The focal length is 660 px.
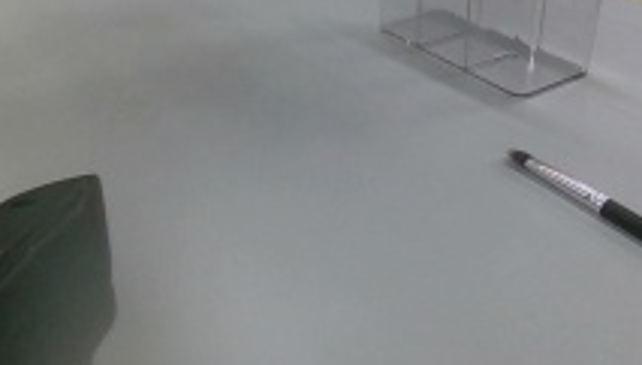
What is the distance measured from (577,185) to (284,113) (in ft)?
0.49

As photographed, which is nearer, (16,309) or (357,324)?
(16,309)

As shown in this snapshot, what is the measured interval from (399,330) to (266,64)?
0.22 m

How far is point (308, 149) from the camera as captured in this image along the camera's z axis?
0.31 metres

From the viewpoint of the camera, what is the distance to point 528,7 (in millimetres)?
307

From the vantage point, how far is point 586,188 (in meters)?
0.26

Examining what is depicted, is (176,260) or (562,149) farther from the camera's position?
(562,149)

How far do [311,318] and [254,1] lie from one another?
318 mm

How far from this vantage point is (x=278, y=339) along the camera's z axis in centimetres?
21.1

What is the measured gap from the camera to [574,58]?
34.1 cm

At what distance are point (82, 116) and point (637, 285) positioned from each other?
0.888 feet

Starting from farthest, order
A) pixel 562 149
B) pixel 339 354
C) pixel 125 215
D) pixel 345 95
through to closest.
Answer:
pixel 345 95 → pixel 562 149 → pixel 125 215 → pixel 339 354

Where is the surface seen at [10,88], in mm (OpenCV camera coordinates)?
(-172, -52, 375)

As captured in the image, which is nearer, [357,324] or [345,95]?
[357,324]

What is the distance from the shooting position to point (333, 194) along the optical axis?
0.27m

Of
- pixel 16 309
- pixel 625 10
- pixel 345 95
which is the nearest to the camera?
pixel 16 309

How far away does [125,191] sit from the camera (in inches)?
11.22

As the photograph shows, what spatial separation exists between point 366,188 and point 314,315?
0.243 ft

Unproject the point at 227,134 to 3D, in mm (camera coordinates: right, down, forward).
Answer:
(-44, -24, 320)

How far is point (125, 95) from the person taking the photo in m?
0.36

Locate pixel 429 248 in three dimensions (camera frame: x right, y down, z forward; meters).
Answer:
(0.041, 0.024, 0.242)

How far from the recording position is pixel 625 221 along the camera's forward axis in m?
0.24

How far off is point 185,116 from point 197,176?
0.188ft
